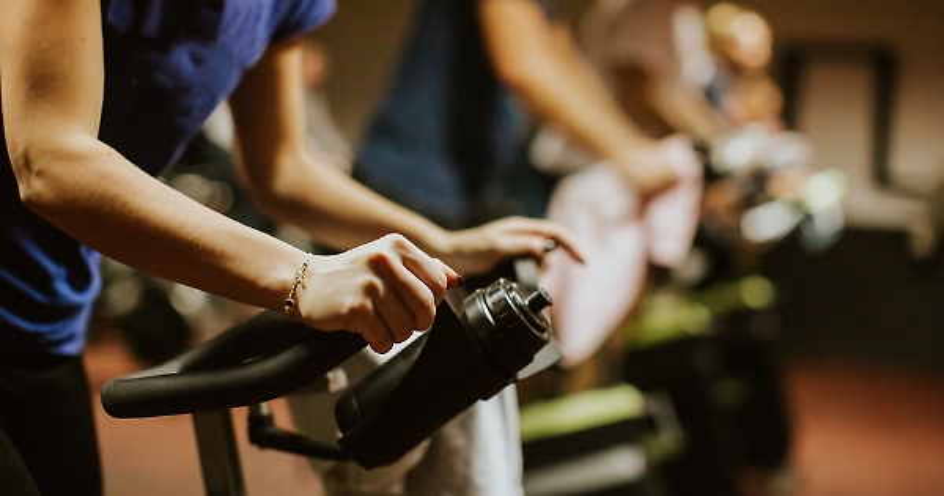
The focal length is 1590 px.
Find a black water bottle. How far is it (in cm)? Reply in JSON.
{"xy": [442, 372], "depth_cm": 133.8}
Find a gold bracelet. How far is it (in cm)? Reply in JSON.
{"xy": [296, 287], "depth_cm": 123.1}
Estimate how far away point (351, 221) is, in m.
1.657
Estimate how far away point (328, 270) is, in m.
1.224
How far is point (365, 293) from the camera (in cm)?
120.2
